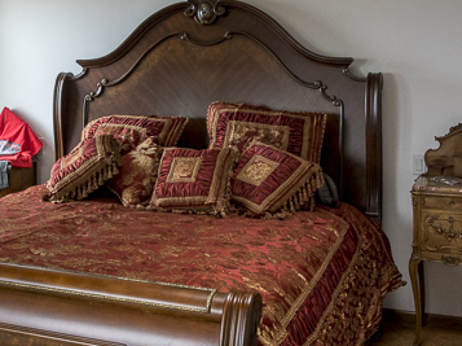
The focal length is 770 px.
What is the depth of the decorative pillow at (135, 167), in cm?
390.8
